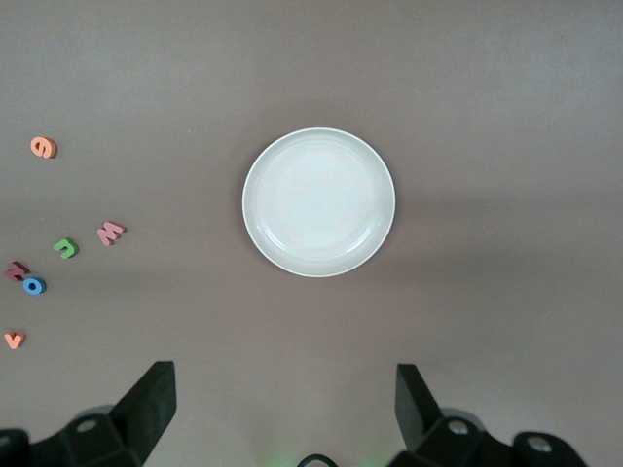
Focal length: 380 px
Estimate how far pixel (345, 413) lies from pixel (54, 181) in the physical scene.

547 mm.

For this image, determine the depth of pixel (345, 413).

609 mm.

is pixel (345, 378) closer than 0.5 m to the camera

No.

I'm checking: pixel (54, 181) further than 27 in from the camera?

No.

